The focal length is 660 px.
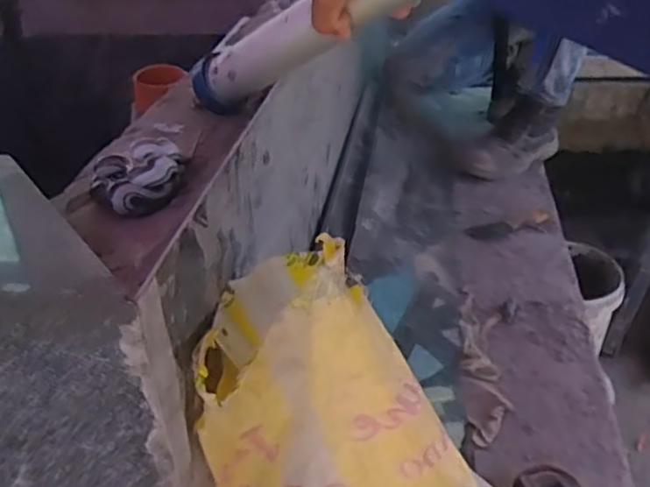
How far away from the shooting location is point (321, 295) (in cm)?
46.0

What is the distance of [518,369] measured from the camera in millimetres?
911

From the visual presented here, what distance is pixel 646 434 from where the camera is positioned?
1714 millimetres

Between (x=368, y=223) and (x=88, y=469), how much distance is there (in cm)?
67.0

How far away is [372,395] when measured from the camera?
471 mm

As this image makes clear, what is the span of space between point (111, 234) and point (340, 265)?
19.7 centimetres

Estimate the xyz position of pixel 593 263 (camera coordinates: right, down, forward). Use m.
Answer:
(0.759, 0.056, 1.864)

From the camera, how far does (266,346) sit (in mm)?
536

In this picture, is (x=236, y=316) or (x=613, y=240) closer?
(x=236, y=316)

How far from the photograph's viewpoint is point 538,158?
1447 millimetres

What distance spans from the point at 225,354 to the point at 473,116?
1.416m

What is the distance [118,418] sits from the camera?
452 millimetres

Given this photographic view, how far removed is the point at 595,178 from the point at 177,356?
87.52 inches

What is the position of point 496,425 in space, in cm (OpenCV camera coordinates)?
(21.4, 22.8, 82.5)

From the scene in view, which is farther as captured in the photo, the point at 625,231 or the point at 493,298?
the point at 625,231

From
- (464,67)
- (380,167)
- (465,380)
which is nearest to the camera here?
(465,380)

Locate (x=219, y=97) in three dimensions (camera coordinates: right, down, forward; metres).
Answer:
(-0.112, -0.155, 0.703)

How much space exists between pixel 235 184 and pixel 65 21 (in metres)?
1.322

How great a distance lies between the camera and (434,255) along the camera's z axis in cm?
111.2

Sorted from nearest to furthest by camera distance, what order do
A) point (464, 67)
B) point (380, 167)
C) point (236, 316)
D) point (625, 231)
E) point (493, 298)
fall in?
1. point (236, 316)
2. point (493, 298)
3. point (380, 167)
4. point (464, 67)
5. point (625, 231)

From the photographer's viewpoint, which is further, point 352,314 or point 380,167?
point 380,167

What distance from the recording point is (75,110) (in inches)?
59.65

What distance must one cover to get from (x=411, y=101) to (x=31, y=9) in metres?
0.979
